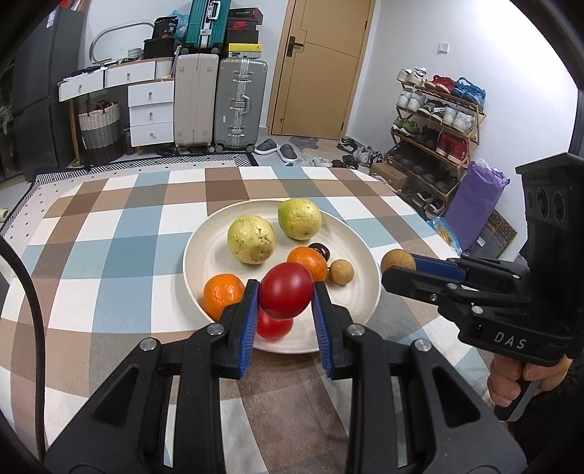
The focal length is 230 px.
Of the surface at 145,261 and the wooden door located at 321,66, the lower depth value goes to the surface at 145,261.
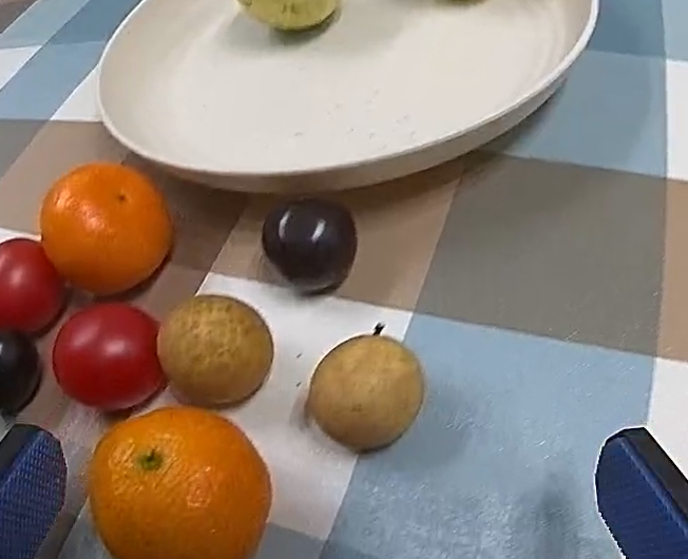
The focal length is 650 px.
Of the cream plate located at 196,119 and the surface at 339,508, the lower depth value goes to the surface at 339,508.
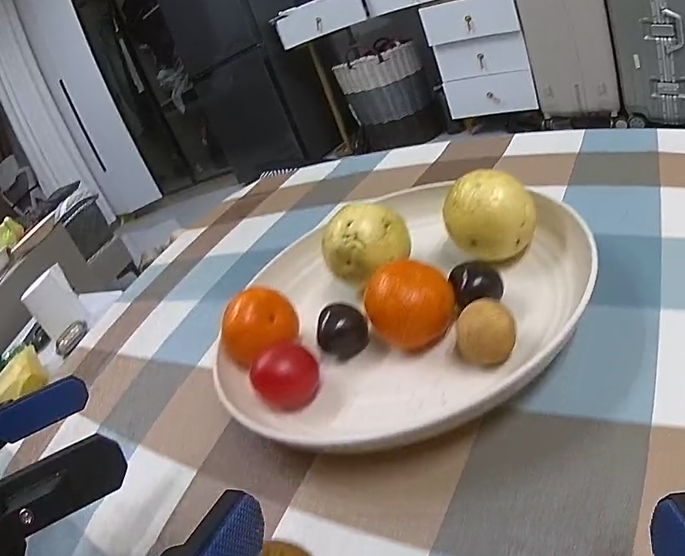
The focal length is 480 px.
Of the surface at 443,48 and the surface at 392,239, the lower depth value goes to the surface at 392,239.
